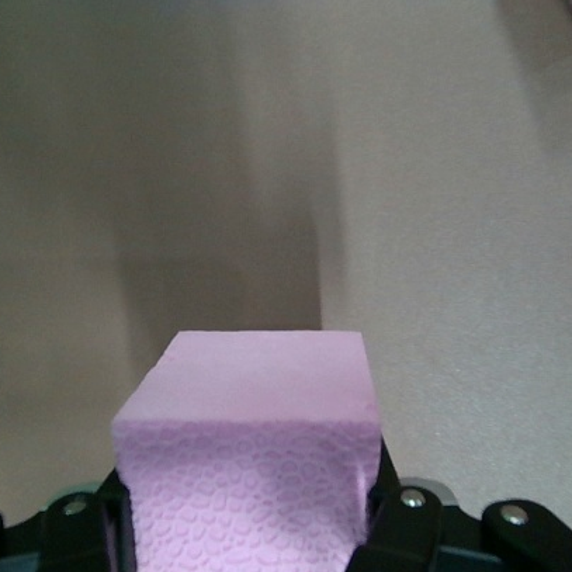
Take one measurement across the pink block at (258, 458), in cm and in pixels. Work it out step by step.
Real size ≈ 5.7 cm
Opposite edges: (117, 458), (378, 458)
Apparent size = 378 − 117 = 261 px
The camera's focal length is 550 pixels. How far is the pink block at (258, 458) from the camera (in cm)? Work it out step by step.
Distance from the camera = focal length × real size / apparent size = 550 × 5.7 / 261 = 12.0 cm
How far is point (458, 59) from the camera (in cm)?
20.4
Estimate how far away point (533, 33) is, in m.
0.202
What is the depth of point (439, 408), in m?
0.220
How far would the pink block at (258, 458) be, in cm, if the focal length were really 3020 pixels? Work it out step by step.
Distance from the camera = focal length × real size / apparent size = 3020 × 5.7 / 261 = 66.0 cm
